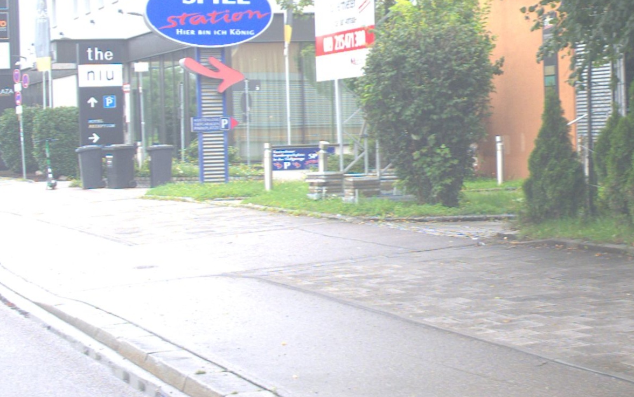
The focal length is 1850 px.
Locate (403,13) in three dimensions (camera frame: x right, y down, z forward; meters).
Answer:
(1.38, -2.92, 29.25)

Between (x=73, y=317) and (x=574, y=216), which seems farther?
(x=574, y=216)

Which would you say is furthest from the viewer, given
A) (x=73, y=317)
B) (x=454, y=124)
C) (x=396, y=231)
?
(x=454, y=124)

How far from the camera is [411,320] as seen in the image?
13.4 meters

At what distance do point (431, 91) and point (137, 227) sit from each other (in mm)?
5383

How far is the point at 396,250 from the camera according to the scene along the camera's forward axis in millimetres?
19607

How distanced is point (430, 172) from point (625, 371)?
14.6m

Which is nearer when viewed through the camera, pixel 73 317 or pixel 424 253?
pixel 73 317

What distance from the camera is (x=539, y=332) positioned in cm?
1216

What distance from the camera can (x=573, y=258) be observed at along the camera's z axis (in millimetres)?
16963

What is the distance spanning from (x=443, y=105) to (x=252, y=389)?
1407cm

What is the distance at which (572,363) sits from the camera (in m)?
10.6

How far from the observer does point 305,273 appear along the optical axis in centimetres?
1767

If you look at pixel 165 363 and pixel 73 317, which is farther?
pixel 73 317

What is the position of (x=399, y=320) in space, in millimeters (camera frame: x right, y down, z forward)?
(598, 876, 13413)

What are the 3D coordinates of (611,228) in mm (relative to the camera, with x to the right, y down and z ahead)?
(2806, 285, 17562)

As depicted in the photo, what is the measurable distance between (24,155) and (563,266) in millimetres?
50516

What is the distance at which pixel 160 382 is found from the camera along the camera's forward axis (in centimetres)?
1172

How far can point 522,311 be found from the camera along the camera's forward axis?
13.5m

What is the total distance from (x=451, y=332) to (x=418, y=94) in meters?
12.3

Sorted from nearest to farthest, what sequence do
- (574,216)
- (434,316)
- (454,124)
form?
(434,316), (574,216), (454,124)

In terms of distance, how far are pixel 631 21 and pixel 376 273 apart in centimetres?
371

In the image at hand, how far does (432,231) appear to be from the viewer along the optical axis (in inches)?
863
